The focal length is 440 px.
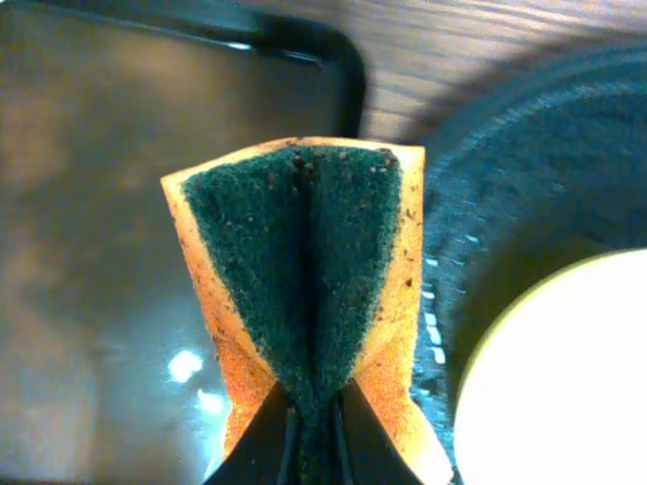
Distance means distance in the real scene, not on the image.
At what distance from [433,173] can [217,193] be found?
0.529ft

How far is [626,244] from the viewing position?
0.838 ft

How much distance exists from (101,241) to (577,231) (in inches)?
10.16

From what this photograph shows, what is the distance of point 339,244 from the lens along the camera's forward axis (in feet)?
0.315

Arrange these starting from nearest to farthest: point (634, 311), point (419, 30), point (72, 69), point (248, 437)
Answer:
point (248, 437), point (72, 69), point (419, 30), point (634, 311)

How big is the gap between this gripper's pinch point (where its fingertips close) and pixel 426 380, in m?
0.174

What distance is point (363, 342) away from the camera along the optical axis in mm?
91

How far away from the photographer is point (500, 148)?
0.775ft

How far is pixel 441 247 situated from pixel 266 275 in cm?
16.7

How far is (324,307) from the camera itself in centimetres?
9.3

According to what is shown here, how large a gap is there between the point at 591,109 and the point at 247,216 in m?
0.228

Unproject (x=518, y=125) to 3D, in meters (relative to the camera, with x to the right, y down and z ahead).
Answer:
(0.104, -0.062, 0.235)

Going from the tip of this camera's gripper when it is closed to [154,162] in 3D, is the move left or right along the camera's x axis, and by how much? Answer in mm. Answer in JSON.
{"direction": "left", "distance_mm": 81}

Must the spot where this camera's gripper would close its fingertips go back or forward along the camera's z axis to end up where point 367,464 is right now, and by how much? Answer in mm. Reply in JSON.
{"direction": "back", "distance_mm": 36}

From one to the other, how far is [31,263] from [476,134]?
236mm

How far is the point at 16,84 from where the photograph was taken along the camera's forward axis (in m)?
0.201

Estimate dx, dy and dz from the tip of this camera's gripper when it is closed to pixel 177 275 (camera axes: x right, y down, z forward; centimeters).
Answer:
(-7.3, -1.7, 12.9)

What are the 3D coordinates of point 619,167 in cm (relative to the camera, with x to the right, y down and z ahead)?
(16.6, -4.2, 24.7)

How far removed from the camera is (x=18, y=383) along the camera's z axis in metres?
0.222

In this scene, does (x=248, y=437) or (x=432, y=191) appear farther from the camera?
(x=432, y=191)

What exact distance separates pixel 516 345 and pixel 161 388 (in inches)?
7.83

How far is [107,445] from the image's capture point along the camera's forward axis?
233 millimetres

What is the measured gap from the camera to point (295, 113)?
220 mm

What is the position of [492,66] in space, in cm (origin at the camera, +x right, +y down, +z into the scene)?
(9.0, -9.4, 23.4)

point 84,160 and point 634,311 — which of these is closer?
point 84,160

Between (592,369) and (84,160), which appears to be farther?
(592,369)

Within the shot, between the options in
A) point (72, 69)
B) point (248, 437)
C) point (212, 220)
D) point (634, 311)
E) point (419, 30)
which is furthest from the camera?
point (634, 311)
